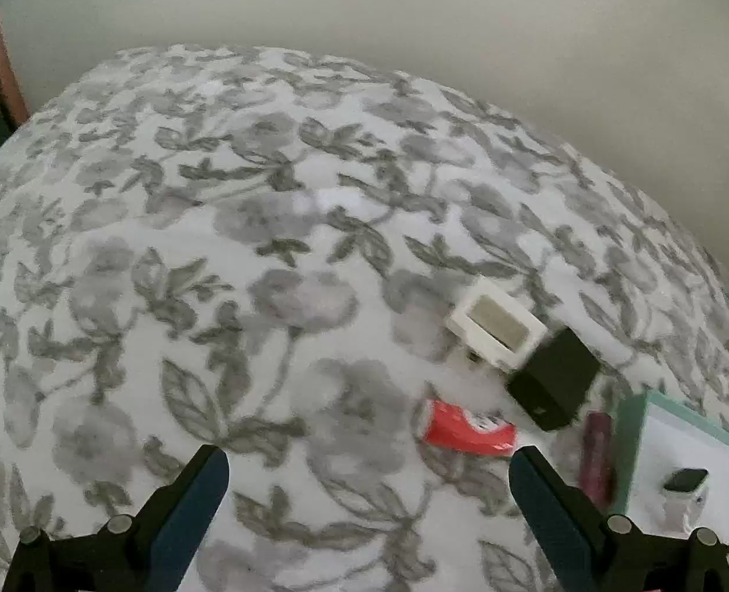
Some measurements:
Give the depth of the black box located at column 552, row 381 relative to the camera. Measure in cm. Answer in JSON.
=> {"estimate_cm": 17.8}
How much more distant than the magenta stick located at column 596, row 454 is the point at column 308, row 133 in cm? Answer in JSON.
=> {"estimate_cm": 12.4}
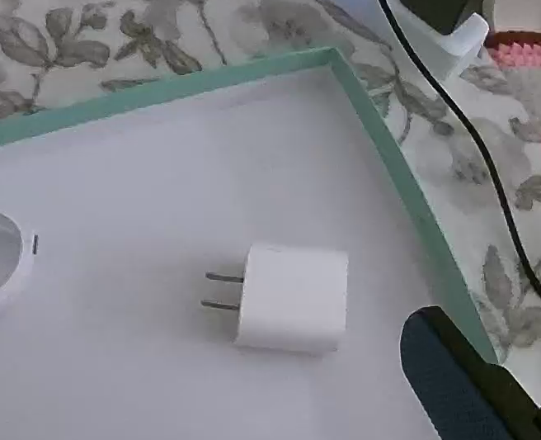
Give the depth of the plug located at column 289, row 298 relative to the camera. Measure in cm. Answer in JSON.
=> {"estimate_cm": 19.9}
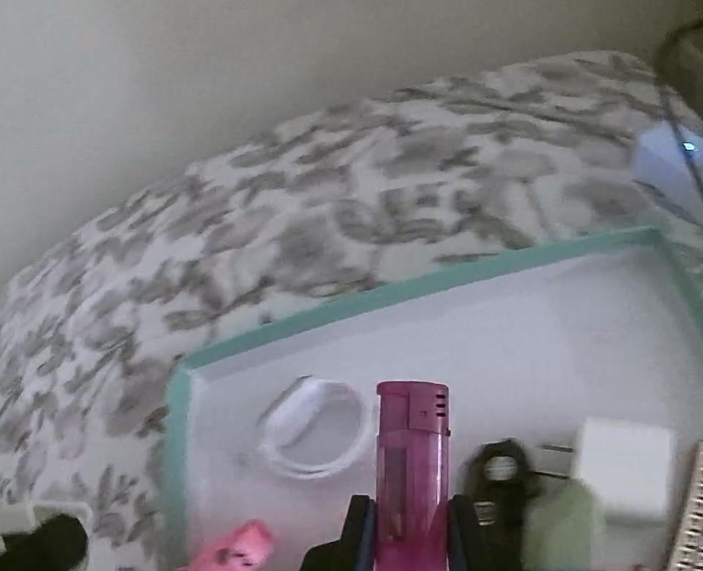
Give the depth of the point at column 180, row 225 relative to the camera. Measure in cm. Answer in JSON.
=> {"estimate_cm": 41.4}
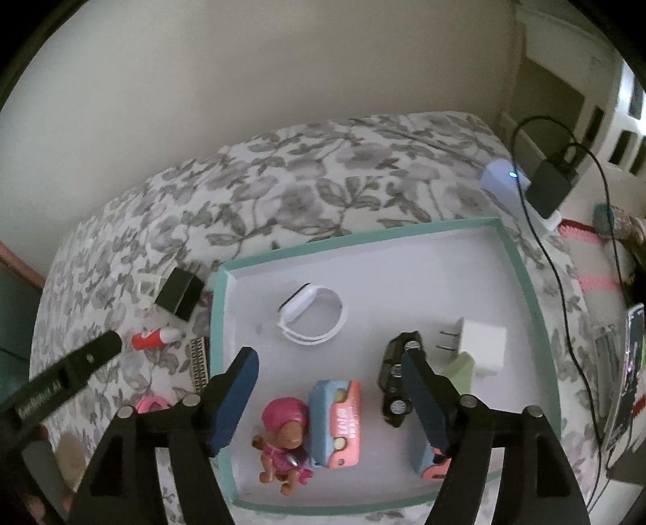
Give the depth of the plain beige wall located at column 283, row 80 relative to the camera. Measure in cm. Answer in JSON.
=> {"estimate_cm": 32.4}
